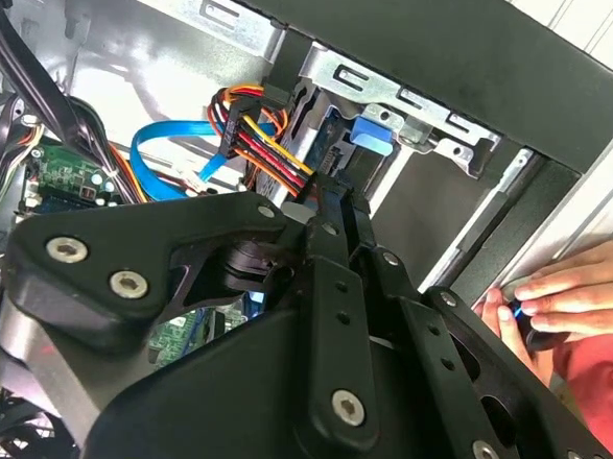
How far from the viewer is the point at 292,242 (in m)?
0.113

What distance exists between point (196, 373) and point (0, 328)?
3.6cm

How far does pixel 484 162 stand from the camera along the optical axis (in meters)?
0.166

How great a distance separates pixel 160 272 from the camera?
7.4cm

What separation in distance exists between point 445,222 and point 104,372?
0.625ft

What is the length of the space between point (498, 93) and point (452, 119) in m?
0.017

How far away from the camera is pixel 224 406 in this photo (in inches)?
2.45

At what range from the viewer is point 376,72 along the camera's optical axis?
0.460ft

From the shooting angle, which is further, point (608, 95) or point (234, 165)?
point (234, 165)

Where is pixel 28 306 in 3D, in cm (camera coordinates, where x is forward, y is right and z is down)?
(6.5, -4.4, 1.2)

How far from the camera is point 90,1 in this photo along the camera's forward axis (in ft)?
0.864

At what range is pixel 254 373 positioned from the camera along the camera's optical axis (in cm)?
7.0

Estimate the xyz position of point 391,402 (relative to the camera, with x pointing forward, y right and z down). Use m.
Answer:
(0.077, 0.016, 0.032)

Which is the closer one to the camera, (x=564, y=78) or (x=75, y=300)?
(x=75, y=300)

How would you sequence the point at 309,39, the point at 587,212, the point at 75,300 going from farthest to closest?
1. the point at 587,212
2. the point at 309,39
3. the point at 75,300

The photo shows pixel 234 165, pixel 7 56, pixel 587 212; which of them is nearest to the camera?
pixel 7 56

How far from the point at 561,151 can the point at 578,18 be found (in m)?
0.216

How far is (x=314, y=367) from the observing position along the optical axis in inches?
2.67

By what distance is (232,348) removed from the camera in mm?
73

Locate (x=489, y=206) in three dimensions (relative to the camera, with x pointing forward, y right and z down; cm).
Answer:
(17.7, 7.8, -1.0)

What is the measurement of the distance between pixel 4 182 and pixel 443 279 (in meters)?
0.311

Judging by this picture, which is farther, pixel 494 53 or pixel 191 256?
pixel 494 53

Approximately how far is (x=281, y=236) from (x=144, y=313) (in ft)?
0.168
